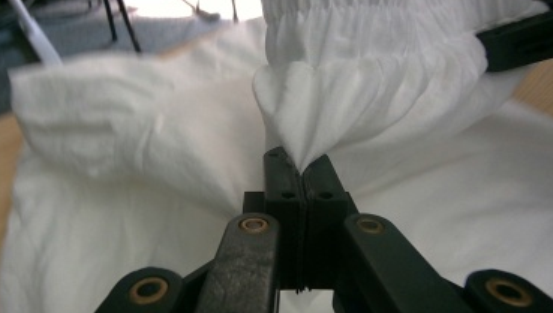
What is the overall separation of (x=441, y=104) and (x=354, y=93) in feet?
0.195

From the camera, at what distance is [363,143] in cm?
13.3

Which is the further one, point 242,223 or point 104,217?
point 104,217

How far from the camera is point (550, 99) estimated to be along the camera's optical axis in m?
0.325

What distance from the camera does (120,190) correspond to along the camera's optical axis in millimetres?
235

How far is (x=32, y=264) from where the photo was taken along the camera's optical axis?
0.200 m

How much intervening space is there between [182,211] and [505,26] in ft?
0.727

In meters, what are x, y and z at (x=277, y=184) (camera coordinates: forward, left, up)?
(0.086, 0.000, -0.007)

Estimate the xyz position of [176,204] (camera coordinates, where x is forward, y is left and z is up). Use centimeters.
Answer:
(23.2, 7.3, -3.5)

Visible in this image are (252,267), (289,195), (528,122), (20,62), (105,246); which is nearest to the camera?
(252,267)

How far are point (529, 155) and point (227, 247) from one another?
0.295 m

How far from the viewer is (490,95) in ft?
0.597

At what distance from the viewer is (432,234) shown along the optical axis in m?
0.220

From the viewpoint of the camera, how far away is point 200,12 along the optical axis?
1598 millimetres

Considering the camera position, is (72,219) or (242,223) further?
(72,219)

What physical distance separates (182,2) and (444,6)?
1765mm

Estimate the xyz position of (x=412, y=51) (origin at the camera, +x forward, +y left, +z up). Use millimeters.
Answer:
(147, -60, 46)

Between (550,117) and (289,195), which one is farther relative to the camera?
(550,117)

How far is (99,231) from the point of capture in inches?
8.55

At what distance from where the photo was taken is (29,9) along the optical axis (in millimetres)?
1579

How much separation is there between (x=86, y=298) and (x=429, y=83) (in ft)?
0.739

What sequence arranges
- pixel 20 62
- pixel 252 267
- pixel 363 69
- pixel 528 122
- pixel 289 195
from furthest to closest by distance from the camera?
pixel 20 62 > pixel 528 122 > pixel 363 69 > pixel 289 195 > pixel 252 267
